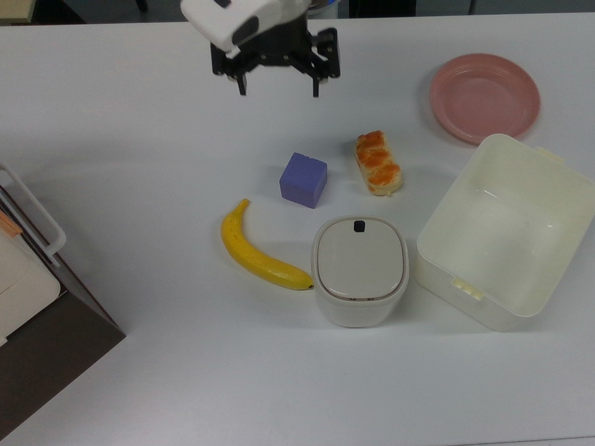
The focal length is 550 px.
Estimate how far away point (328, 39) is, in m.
0.62
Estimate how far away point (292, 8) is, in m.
0.53
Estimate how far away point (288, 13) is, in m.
0.54
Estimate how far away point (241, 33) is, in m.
0.52
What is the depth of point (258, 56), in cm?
62.3
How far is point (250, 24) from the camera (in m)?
0.52
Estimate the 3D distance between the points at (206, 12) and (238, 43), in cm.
11.0
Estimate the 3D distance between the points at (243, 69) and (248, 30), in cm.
12.9
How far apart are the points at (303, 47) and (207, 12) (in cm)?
13.9
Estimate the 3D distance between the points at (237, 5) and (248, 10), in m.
0.01
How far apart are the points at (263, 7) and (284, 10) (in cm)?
2.7
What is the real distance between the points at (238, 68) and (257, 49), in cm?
7.3
